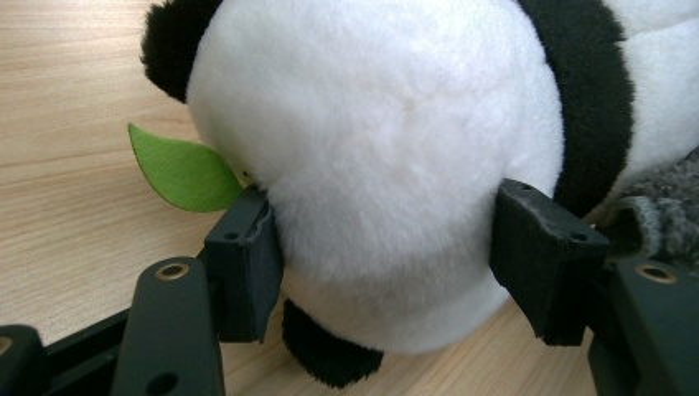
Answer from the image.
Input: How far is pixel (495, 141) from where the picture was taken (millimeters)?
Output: 83 mm
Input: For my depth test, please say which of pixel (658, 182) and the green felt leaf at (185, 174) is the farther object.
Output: Pixel (658, 182)
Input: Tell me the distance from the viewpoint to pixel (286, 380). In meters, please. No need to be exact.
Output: 0.13 m
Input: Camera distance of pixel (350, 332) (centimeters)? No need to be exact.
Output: 9 cm
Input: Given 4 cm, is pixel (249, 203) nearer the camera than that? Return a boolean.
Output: False
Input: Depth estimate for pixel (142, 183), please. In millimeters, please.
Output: 147 mm
